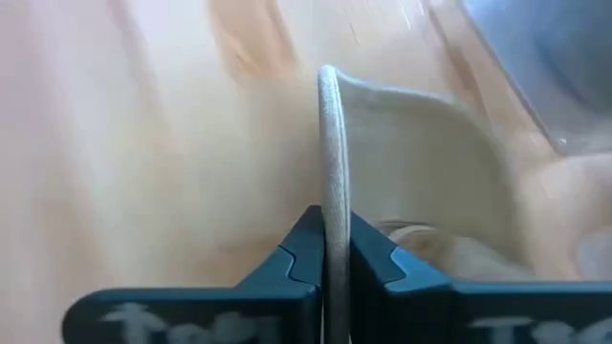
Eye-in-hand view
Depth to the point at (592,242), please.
19.2 cm
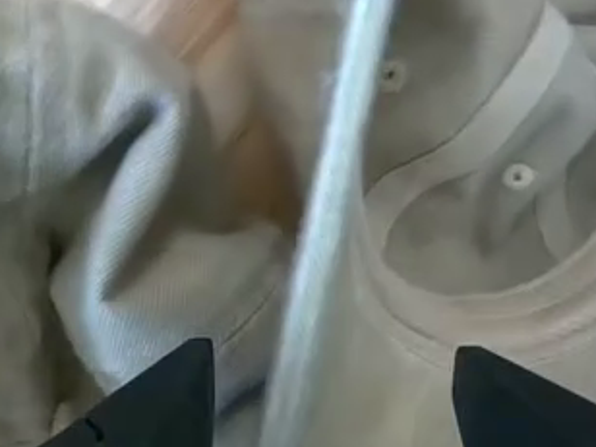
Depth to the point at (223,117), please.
16.6 cm
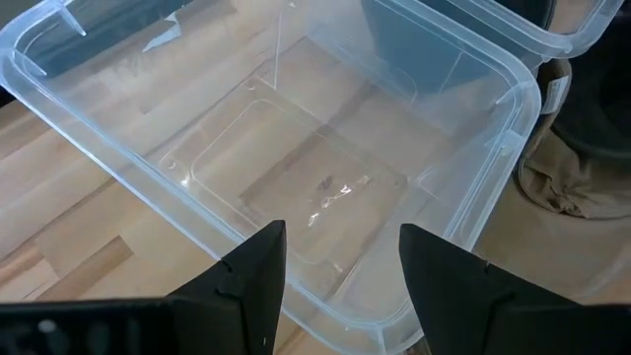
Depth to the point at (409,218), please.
29.6 cm
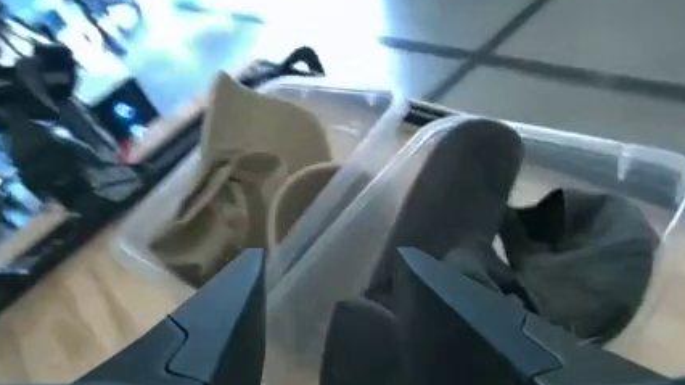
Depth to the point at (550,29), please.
230.8 cm
